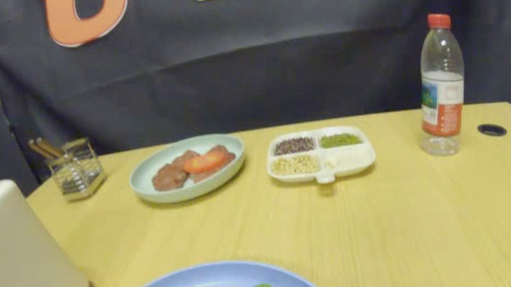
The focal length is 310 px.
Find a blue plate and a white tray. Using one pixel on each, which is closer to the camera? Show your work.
Blue plate: at (212, 282), depth: about 24.7 cm
White tray: at (343, 161), depth: about 42.7 cm
Compare the depths: 24.7 < 42.7
Answer: blue plate
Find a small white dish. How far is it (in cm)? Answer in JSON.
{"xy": [200, 142], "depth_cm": 56.7}
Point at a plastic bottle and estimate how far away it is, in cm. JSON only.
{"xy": [440, 50], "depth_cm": 33.4}
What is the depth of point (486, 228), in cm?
26.3
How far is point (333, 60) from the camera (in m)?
0.68
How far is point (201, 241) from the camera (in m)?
0.33
